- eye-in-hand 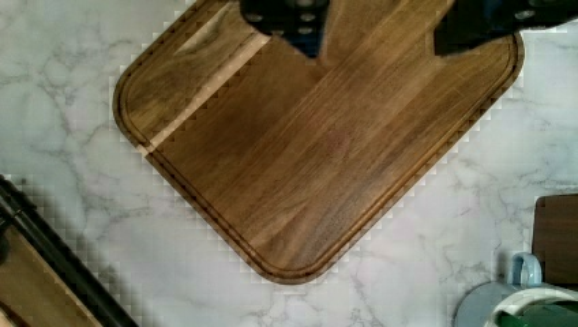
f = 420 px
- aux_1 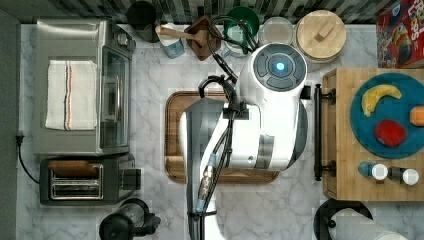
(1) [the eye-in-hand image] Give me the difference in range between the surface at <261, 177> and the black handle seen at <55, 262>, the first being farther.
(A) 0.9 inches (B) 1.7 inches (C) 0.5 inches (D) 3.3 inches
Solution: D
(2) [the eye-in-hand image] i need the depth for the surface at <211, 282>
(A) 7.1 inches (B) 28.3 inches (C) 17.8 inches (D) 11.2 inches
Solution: C
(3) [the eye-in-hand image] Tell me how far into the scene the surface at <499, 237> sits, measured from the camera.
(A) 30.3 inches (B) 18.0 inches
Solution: B
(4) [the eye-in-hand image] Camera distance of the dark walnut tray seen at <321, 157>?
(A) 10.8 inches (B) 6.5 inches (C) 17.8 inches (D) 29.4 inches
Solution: C
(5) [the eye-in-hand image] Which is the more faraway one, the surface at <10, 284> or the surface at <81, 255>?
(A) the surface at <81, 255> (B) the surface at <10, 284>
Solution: A
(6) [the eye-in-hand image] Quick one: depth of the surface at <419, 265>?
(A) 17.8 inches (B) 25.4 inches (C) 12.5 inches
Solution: A
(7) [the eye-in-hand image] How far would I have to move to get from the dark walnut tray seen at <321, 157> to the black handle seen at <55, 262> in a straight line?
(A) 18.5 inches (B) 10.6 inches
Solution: B
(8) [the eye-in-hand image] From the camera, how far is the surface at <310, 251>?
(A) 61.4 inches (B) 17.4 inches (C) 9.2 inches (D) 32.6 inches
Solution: B
